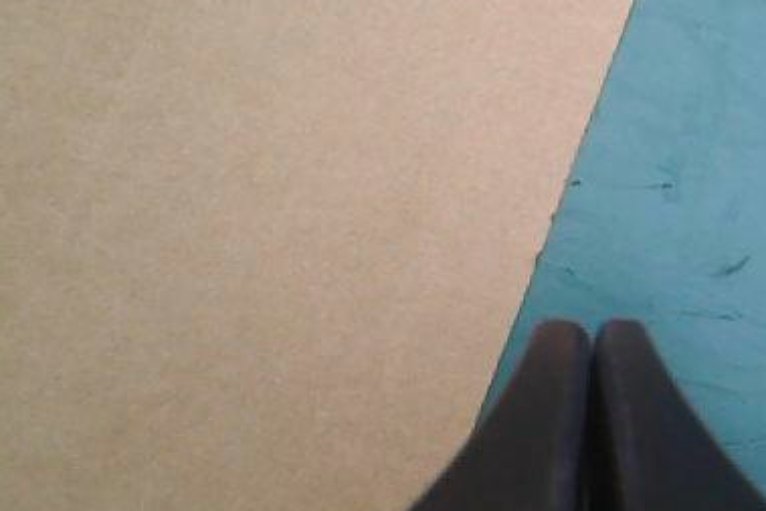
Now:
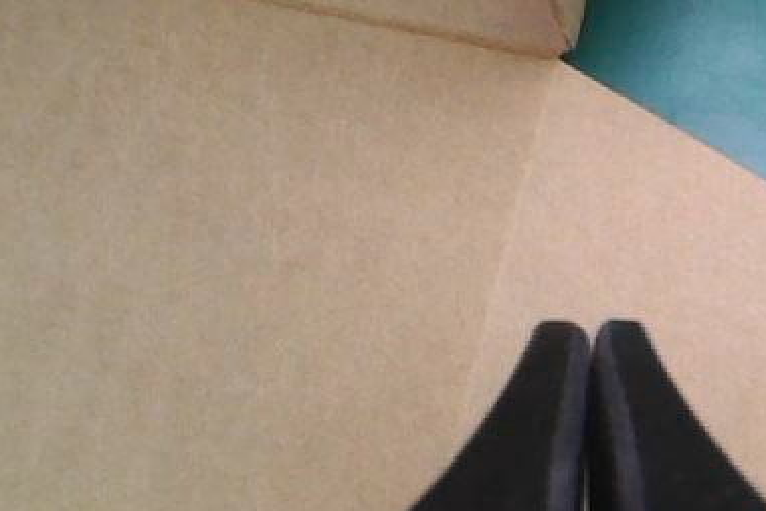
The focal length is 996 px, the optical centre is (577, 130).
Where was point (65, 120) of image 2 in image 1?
out of view
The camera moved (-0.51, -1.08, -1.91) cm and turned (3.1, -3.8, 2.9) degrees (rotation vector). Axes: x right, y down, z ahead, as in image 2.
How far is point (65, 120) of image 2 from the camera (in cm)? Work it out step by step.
Same point in image 1: out of view, so can't triangulate
Depth ≈ 26.3 cm
